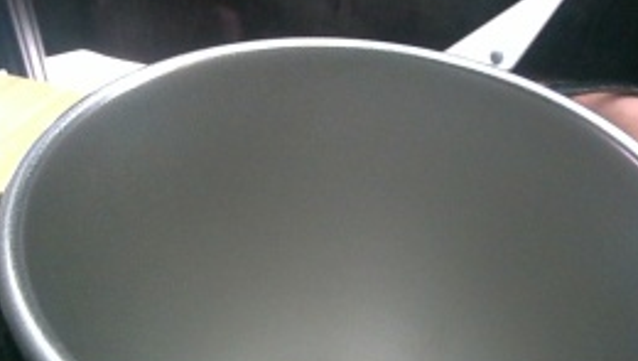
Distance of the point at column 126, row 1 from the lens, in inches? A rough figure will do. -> 52 in
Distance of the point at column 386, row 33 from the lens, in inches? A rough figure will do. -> 45 in
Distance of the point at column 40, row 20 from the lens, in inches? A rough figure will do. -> 52 in
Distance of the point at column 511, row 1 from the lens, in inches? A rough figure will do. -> 41 in
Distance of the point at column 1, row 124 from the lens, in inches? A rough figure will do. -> 17 in
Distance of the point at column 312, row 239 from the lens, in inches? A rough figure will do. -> 5 in
